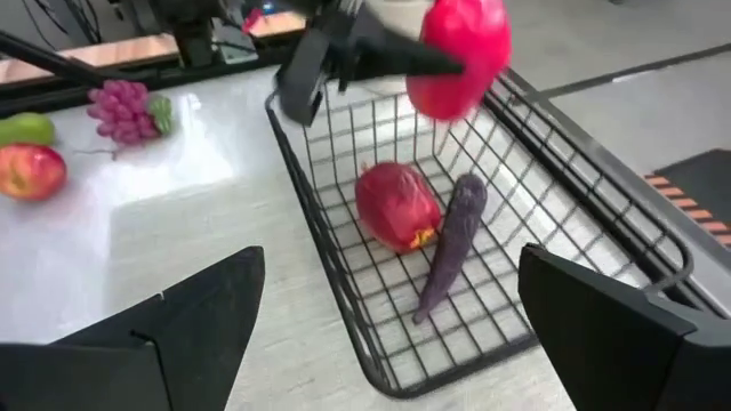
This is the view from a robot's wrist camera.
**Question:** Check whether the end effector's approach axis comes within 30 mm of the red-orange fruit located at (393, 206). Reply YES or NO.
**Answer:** NO

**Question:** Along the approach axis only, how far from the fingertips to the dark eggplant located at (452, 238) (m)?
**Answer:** Around 0.221 m forward.

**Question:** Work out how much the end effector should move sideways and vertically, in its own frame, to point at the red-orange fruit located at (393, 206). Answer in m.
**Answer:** Move 0.016 m to the right and 0.064 m down.

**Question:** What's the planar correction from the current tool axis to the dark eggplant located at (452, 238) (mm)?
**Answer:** To center the dark eggplant located at (452, 238) on the tool axis, the gripper moves 72 mm to the right and 96 mm down.

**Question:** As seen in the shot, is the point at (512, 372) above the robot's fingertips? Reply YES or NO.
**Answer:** NO.

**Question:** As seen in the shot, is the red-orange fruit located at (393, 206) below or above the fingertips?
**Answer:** The red-orange fruit located at (393, 206) appears above the fingertips in the shot.

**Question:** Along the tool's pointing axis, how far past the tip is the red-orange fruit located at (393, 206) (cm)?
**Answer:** 21.9 cm more.

